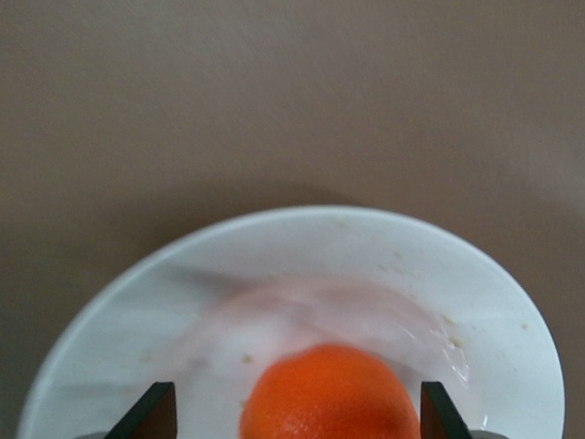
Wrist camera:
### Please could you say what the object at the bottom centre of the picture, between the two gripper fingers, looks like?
It looks like a round orange fruit, such as a mandarin or an orange.

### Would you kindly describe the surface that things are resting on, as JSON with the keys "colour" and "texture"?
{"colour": "brown", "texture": "smooth"}

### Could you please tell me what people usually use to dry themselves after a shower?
A towel

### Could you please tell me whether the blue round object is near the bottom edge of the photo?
There is a round object near the bottom edge, but it is orange rather than blue.

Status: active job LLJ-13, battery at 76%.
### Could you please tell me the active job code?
The active job code is LLJ-13.

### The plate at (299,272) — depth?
6.6 in

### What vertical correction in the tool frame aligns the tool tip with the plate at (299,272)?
1.8 in up

